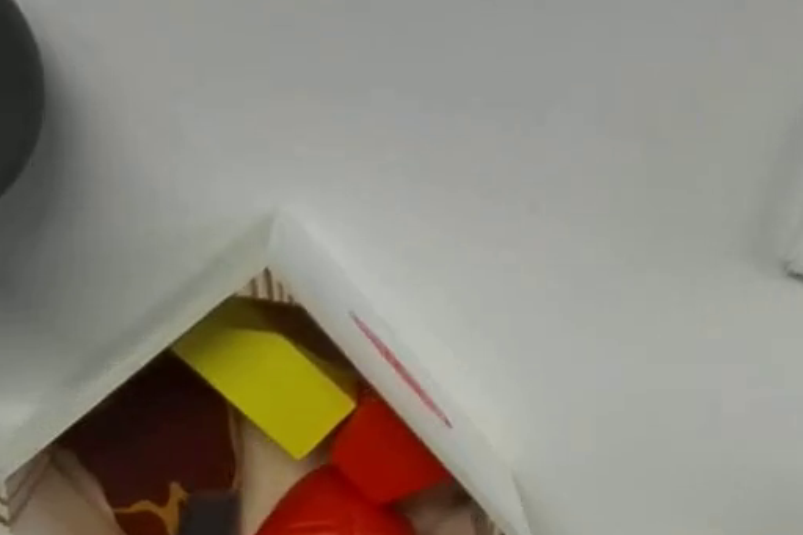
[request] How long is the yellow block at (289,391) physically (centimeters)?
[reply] 5.6 centimeters
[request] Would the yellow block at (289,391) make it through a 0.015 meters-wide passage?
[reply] no
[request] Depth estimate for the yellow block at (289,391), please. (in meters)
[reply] 0.382 meters
